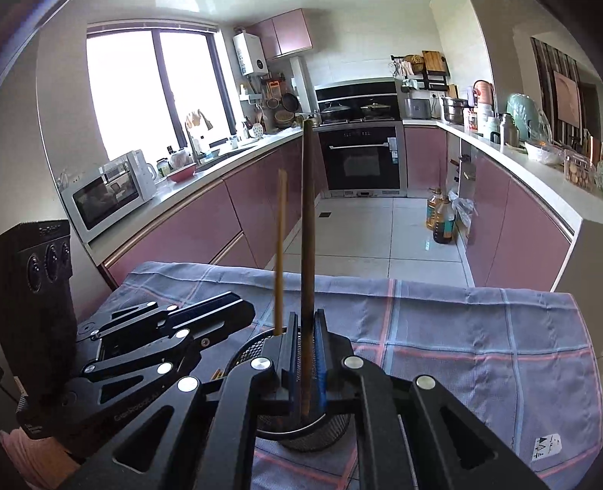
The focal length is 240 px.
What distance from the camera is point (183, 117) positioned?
154.4 centimetres

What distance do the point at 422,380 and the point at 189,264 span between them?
1.650 ft

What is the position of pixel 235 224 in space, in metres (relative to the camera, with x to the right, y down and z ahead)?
(-0.350, -0.114, 1.215)

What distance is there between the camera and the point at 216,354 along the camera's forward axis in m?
0.268

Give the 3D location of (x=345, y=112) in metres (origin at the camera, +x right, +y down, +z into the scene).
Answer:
(0.438, -1.357, 2.082)

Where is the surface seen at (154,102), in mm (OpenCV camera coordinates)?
(-1084, -1087, 1241)

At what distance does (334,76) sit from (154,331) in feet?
9.491

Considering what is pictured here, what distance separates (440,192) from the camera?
149.1 centimetres

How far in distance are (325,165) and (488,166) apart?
1717mm

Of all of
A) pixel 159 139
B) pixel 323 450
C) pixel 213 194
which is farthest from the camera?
pixel 159 139

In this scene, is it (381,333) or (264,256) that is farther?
(264,256)

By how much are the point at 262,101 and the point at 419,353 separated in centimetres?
268.0

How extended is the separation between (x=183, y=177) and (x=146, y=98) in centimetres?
89.4

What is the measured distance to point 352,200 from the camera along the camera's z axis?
2337 mm

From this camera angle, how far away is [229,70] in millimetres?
1776

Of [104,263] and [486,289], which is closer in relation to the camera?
[486,289]

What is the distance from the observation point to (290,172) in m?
1.840

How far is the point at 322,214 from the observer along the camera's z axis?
7.272 ft

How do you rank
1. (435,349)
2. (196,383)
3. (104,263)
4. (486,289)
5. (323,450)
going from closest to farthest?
(196,383), (323,450), (435,349), (486,289), (104,263)

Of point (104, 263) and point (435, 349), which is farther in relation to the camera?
point (104, 263)

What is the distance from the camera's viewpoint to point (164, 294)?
0.400 metres

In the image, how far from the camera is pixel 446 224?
1.424 m

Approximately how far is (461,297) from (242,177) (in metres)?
1.229
